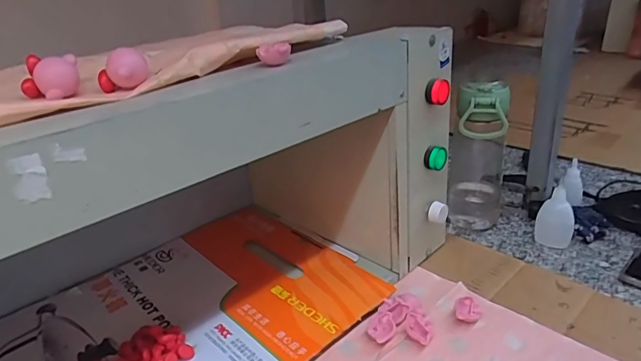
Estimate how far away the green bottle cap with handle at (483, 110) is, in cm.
59.5
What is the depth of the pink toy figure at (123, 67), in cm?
34.0
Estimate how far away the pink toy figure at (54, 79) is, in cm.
33.0
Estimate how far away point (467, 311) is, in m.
0.497
